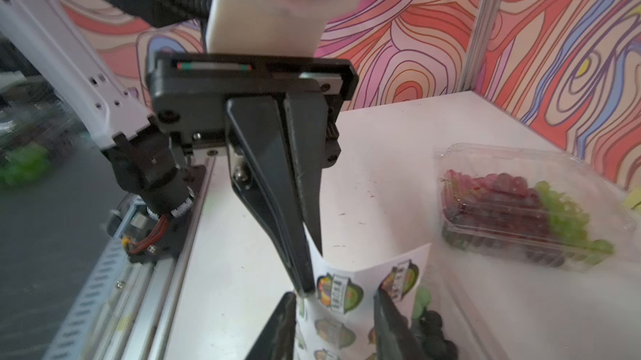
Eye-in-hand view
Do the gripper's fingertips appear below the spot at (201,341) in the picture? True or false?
false
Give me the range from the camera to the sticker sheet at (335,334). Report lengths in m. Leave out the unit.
0.104
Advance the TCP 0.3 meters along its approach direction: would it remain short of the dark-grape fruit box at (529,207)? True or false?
false
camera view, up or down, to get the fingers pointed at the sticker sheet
down
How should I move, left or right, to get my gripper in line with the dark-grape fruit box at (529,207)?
right
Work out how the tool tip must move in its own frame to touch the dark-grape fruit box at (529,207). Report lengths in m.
0.251 right, then 0.101 down, then 0.204 forward
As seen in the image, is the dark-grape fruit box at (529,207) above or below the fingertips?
above
